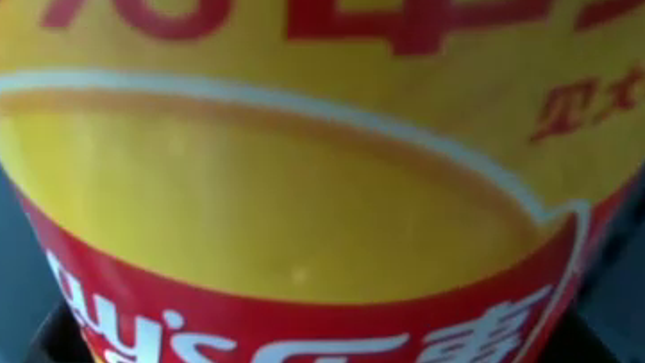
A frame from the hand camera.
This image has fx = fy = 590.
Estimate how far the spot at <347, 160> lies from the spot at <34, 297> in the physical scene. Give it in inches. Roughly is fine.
I'd say 12 in.

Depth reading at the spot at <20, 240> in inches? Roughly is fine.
Estimated at 13 in.

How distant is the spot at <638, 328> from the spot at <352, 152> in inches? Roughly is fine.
Approximately 8 in.

